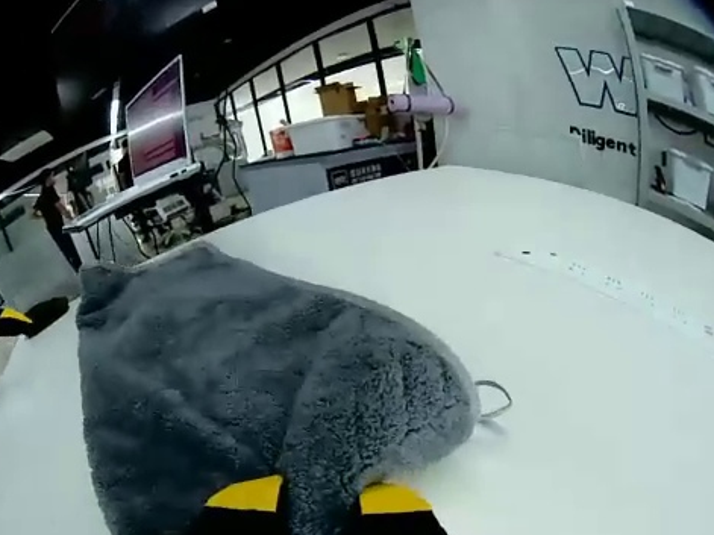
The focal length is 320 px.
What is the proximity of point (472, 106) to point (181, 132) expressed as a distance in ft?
7.36

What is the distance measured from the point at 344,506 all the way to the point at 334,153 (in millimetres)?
2090

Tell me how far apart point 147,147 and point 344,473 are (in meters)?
0.80

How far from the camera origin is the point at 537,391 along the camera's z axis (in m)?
0.15

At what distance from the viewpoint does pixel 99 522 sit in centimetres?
8.3

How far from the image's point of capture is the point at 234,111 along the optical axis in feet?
18.73

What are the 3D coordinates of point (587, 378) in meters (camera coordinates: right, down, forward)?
(0.146, 0.059, 0.152)

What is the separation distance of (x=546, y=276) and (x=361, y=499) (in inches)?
10.81

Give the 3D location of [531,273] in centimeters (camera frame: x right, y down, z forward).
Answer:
(17.0, -0.1, 27.9)

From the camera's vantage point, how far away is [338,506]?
0.245 ft

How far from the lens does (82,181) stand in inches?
90.08

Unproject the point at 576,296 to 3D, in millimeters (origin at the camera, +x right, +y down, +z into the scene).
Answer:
(197, 15, 236)

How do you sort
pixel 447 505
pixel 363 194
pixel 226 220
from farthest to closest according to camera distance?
pixel 226 220 → pixel 363 194 → pixel 447 505

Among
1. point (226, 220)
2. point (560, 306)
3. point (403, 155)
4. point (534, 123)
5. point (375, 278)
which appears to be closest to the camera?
point (560, 306)

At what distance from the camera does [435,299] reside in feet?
0.82

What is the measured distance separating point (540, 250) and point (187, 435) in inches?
14.66

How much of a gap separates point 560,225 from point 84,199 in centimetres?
386.0

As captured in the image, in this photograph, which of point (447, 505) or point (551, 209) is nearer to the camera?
point (447, 505)

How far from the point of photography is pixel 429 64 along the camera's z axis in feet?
7.06

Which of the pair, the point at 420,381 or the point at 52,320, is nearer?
the point at 420,381

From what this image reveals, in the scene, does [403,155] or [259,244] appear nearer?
[259,244]

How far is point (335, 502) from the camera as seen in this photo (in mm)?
76

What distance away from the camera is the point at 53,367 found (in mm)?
214
